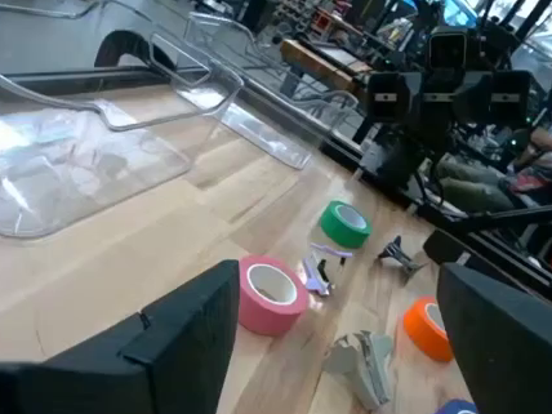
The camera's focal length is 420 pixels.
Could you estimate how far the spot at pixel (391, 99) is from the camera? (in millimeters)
About 542 mm
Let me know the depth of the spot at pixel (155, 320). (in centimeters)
About 7.3 cm
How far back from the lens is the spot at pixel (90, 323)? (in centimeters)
About 25.6 cm
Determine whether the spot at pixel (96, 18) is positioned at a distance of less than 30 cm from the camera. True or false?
False
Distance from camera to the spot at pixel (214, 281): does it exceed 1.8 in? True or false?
True
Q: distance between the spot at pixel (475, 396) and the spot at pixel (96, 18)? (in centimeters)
About 60.5 cm
